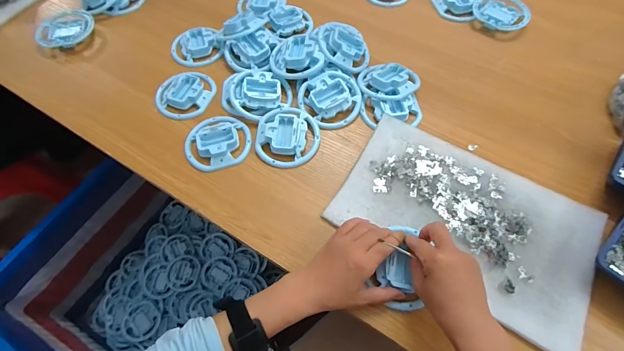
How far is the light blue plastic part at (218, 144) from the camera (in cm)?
52.1
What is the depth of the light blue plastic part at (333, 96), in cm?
54.7
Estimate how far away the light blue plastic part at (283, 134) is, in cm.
51.9
